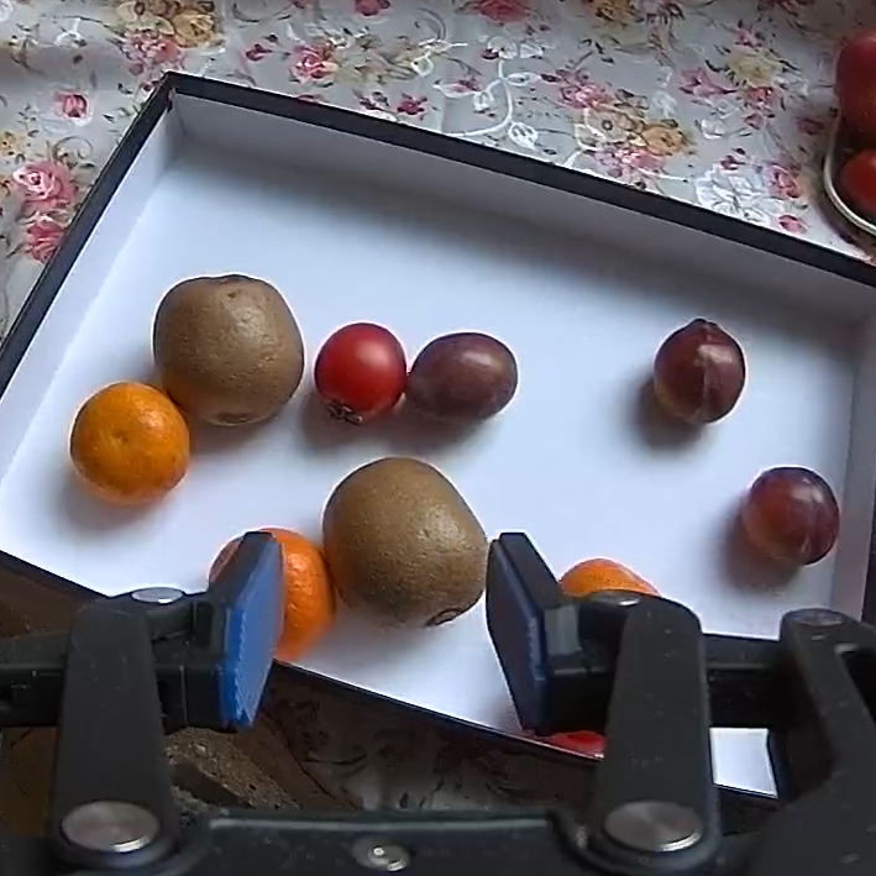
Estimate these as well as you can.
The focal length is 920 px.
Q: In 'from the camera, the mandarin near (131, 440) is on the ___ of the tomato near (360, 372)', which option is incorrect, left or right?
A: right
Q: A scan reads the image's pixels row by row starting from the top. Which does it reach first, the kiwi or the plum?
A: the plum
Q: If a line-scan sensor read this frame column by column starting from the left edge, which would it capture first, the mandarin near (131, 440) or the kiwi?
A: the mandarin
